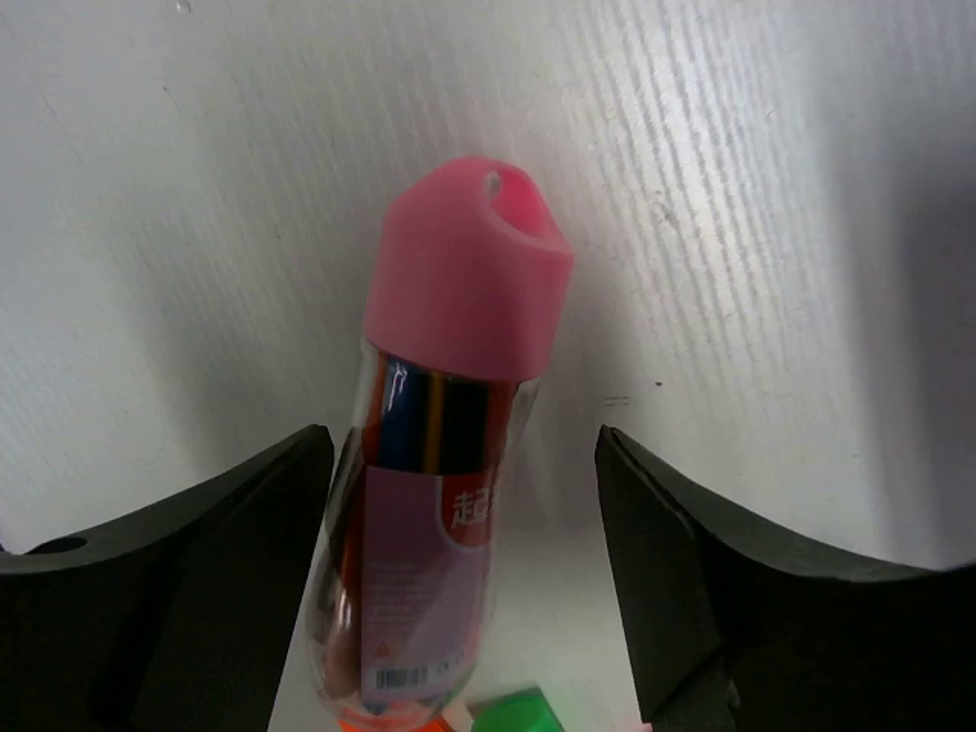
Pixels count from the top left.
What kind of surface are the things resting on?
A pale grey, slightly shiny surface with faint streaks.
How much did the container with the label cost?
The photo doesn't show its price.
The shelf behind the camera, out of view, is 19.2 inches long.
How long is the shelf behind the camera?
19.2 inches
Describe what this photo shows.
A clear container with a pink cap and a printed label lies on a pale surface, with colorful items visible inside it. Two dark gripper fingers reach in from the lower left and lower right. Parts of a green object and an orange object show at the bottom edge.
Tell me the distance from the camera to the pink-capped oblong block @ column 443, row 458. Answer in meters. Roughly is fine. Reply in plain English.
In this image, the depth of the pink-capped oblong block @ column 443, row 458 is roughly 0.12 m.
